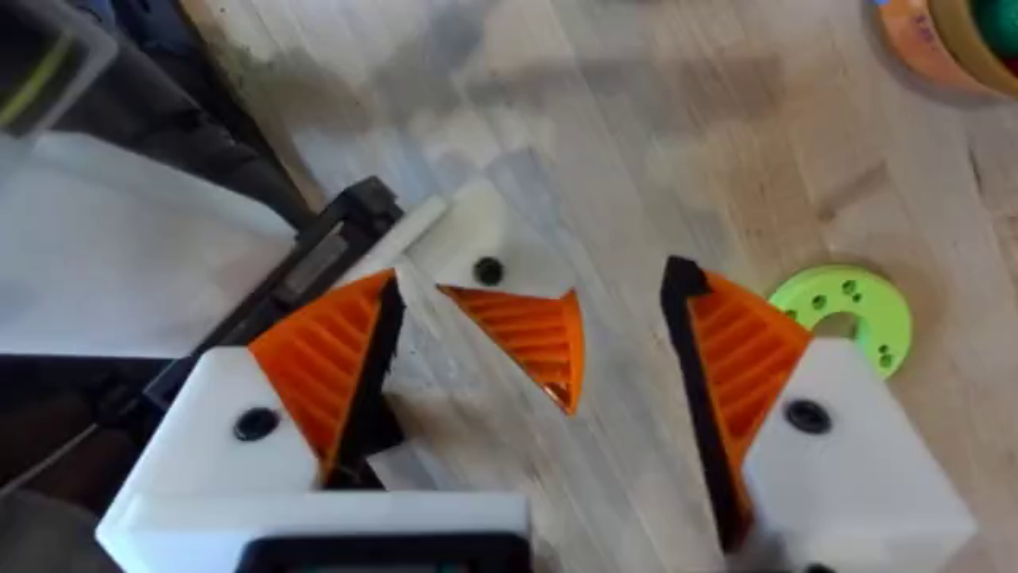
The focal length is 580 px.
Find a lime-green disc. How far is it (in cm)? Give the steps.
Location: (845, 306)
Edge pixels: (797, 272), (910, 345)
Apparent size = √((910 - 797)² + (345 - 272)²) = 135 px
Physical size ≈ 8.2 cm
Distance = focal length · physical size / apparent size = 580 · 8.2 / 135 = 35.2 cm
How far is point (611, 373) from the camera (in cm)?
40.4
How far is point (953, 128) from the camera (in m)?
0.346
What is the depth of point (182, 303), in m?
0.173
